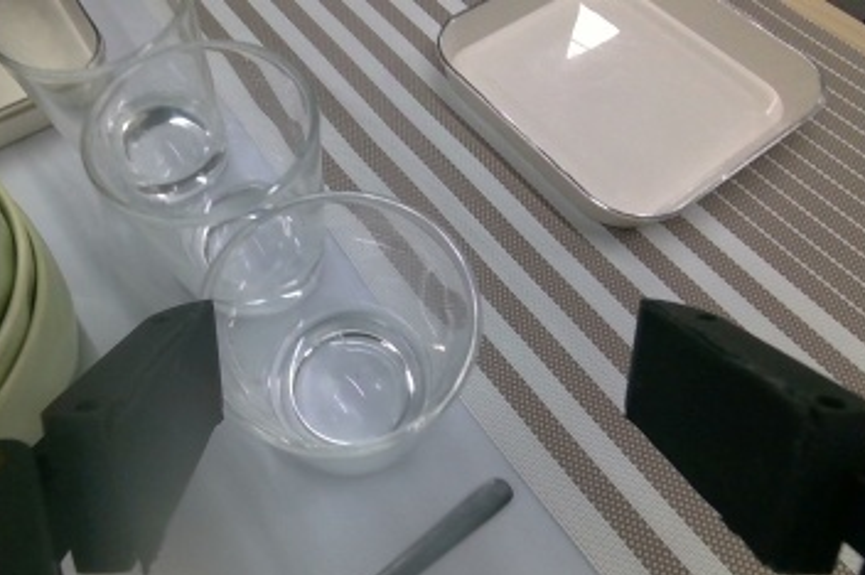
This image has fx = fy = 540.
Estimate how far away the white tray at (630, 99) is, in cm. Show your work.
True span ~ 16.8 cm
Edges: (463, 113), (814, 113)
Span in the image = 814 - 463 = 351 px
Distance from the camera = focal length * true span / span in the image = 540 * 16.8 / 351 = 25.8 cm
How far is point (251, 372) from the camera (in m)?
0.216
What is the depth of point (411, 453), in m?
0.203
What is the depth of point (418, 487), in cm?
19.7
